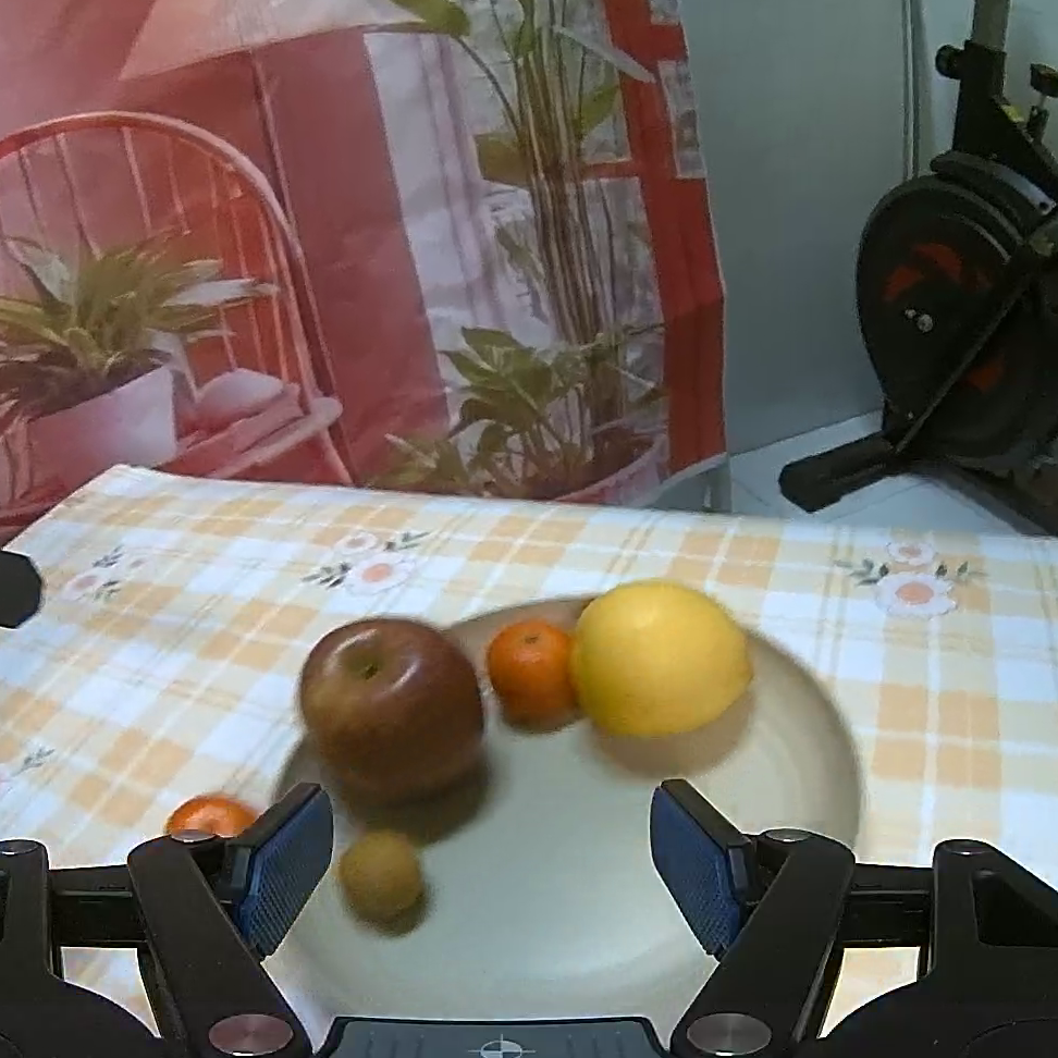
### If a person looks straight into the lens, is the red apple on their left side relative to the lemon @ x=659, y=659?
no

### Which side of the lemon, left or right in the image, would need padding to protect it from a sideways knock against the red apple?
left

